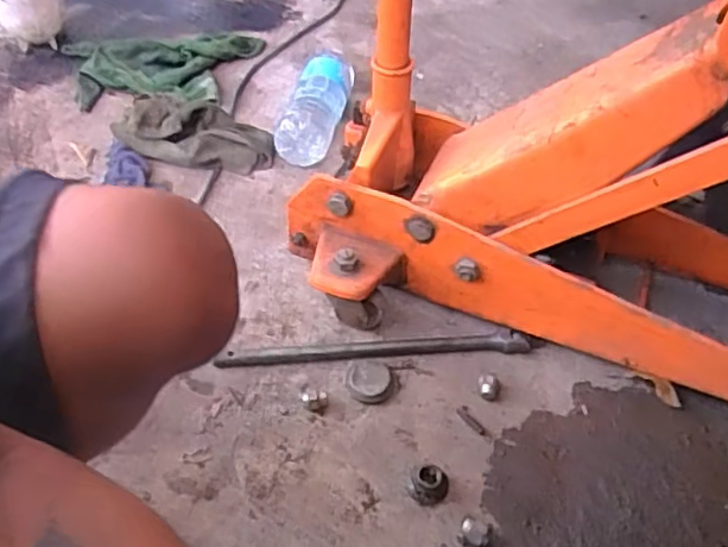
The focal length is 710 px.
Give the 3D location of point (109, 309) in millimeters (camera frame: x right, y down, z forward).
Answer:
(-115, 16, 322)

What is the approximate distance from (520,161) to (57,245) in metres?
0.487

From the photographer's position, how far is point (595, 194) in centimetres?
67.7

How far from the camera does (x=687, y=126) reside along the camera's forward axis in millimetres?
618

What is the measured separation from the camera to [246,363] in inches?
31.58

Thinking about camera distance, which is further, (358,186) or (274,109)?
(274,109)

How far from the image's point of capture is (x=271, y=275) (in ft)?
2.948

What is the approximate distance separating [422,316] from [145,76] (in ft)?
2.064

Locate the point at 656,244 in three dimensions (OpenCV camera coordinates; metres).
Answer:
(0.357, -0.036, 0.872)

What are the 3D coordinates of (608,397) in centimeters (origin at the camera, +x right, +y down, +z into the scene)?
(27.3, 13.8, 79.5)

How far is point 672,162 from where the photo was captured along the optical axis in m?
0.628

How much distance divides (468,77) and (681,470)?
2.351 feet

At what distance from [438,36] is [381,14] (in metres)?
0.642

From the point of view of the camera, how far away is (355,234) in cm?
81.3

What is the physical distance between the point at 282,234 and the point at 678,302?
1.705 feet

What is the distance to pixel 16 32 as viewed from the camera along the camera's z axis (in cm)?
118.0

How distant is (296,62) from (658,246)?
685mm

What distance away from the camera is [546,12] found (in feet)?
4.575

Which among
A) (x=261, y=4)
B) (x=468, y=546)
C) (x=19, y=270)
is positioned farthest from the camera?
(x=261, y=4)

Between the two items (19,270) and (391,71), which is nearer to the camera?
(19,270)

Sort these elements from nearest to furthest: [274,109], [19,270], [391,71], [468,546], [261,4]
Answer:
[19,270] → [468,546] → [391,71] → [274,109] → [261,4]

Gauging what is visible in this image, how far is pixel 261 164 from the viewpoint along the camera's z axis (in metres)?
1.028

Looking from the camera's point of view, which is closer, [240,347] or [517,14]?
[240,347]
